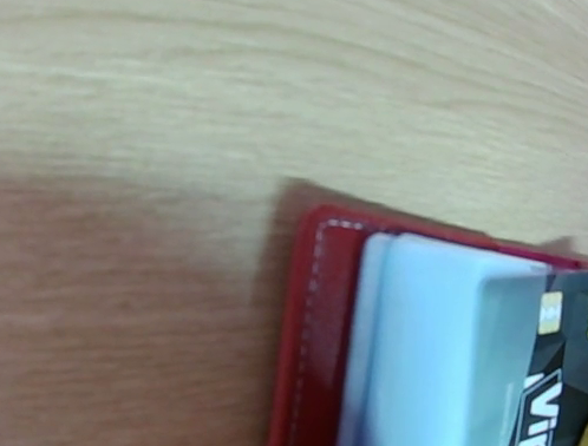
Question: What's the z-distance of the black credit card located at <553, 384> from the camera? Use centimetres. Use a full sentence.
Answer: The black credit card located at <553, 384> lies at roughly 12.0 cm from the camera.

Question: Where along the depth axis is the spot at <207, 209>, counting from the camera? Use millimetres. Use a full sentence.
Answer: The camera is separated from the spot at <207, 209> by 82 mm.

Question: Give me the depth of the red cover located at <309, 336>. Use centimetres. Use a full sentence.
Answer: Measured from the camera, the red cover located at <309, 336> is 8.6 cm away.

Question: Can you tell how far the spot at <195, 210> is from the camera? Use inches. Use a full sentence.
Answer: The spot at <195, 210> sits 3.2 in from the camera.

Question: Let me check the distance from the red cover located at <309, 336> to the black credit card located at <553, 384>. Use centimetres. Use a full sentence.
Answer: Taking depth into account, the red cover located at <309, 336> and the black credit card located at <553, 384> are 8.1 cm apart.

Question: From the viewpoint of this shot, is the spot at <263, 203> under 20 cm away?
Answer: Yes.

